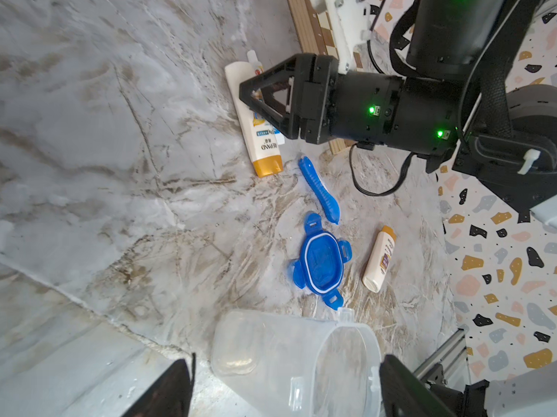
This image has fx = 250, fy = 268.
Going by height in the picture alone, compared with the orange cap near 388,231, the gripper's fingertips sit lower.
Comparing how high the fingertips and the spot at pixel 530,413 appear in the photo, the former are higher.
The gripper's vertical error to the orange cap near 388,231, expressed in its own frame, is 12.3cm down.
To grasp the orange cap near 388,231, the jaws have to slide right.
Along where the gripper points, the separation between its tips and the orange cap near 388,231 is 34.3cm.
